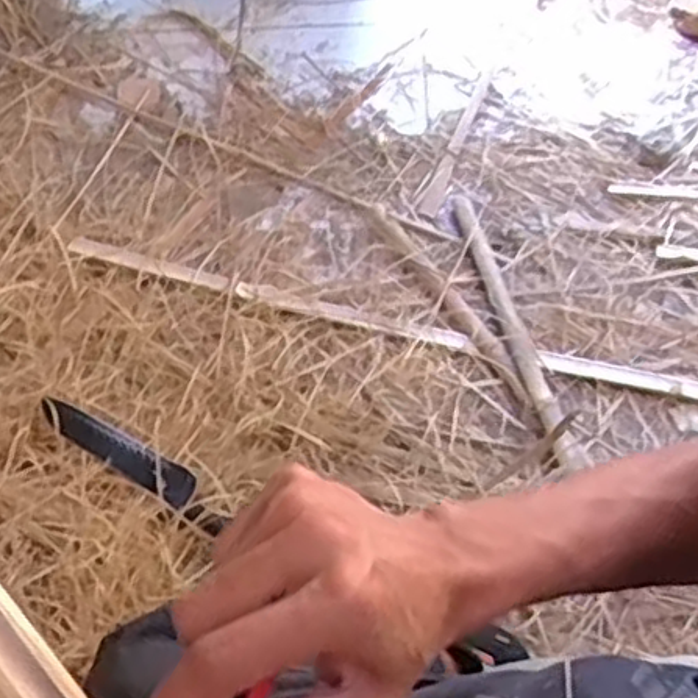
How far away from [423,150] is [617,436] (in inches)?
19.14

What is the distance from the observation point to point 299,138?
1320 millimetres

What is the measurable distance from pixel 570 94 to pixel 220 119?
0.506 m

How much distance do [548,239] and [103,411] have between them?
1.981 feet

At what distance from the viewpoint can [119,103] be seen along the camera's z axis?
136.4 cm

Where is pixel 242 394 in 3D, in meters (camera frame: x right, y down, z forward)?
(-0.122, 0.052, 1.052)

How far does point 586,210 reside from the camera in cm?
122.3

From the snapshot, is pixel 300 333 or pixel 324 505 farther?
pixel 300 333

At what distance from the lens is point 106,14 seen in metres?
1.471

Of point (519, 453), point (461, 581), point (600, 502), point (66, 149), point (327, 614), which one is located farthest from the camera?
point (66, 149)

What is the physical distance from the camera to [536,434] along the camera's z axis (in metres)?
1.051

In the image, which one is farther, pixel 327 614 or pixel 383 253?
pixel 383 253

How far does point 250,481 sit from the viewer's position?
0.986 metres

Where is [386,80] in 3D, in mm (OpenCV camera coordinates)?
(55, -402, 1374)

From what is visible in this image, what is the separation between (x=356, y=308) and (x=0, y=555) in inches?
19.93

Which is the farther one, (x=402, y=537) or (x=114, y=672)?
(x=114, y=672)

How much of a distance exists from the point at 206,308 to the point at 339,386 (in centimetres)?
19.6

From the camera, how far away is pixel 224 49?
1414 millimetres

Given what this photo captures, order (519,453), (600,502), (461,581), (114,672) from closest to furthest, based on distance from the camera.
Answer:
(461,581) < (600,502) < (114,672) < (519,453)

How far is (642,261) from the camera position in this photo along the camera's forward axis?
116.7cm

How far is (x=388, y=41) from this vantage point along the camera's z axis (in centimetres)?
139.6

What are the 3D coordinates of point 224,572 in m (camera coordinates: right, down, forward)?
(-0.045, 0.080, 0.329)

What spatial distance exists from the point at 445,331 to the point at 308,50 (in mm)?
570
